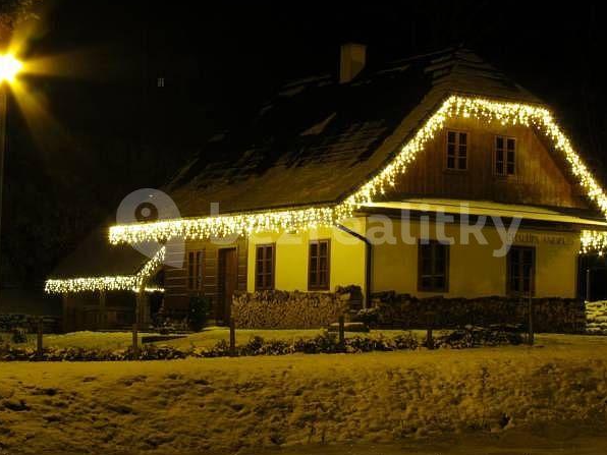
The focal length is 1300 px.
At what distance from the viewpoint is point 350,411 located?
1958 centimetres

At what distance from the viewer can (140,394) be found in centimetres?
1897

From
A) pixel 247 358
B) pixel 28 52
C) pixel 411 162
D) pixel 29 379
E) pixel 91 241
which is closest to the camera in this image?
pixel 29 379

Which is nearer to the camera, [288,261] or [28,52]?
[288,261]

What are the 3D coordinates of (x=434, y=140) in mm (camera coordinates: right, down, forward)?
(3373, -2231, 33588)

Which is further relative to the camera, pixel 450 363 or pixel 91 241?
pixel 91 241

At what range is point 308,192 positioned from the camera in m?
32.4

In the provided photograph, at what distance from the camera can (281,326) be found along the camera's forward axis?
3326 cm

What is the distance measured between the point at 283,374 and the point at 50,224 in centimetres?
3406

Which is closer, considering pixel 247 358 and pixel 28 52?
pixel 247 358

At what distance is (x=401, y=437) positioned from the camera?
62.1 ft

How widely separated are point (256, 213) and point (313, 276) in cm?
220

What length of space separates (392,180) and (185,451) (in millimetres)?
15883

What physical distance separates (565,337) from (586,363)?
24.6ft

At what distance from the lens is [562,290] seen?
35.9m

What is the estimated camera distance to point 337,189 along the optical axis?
1230 inches

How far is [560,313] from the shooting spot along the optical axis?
33823mm

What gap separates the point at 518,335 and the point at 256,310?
8827mm

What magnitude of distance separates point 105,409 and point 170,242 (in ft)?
71.0

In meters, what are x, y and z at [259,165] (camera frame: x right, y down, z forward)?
(-1.28, -1.79, 37.58)

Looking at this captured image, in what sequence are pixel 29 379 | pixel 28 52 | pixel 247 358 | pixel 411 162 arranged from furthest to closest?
pixel 28 52 → pixel 411 162 → pixel 247 358 → pixel 29 379

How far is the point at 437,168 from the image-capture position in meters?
33.6

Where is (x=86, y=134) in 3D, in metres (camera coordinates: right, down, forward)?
(-10.99, -4.68, 66.09)
